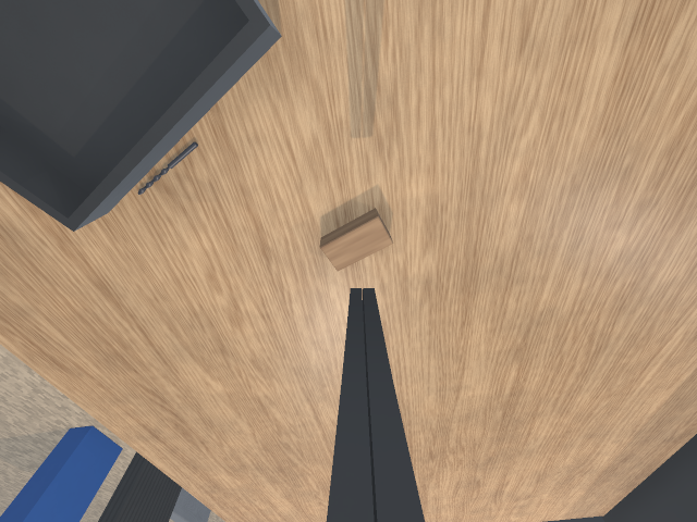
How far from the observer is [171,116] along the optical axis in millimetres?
141

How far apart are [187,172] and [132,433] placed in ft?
1.293

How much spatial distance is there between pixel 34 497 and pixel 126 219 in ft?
8.991

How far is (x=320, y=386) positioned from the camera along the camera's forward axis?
32.6 cm

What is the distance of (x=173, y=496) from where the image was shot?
1.094 metres

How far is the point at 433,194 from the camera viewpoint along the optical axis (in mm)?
201

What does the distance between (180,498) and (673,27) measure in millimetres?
2340

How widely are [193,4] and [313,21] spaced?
0.061 m

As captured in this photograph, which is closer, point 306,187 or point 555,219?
point 306,187

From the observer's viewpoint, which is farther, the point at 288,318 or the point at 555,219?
the point at 288,318

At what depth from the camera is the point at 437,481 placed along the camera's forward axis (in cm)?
49.8

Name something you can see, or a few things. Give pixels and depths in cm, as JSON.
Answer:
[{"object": "block", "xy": [356, 239], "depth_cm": 20.0}]

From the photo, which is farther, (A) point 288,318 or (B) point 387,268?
(A) point 288,318

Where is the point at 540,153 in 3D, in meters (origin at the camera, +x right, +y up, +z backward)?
(0.135, 0.075, -0.188)

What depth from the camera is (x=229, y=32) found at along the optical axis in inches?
5.70

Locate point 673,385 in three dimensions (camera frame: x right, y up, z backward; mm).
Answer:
(428, -164, -354)

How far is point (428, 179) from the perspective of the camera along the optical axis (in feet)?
0.640

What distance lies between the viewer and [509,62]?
159 mm
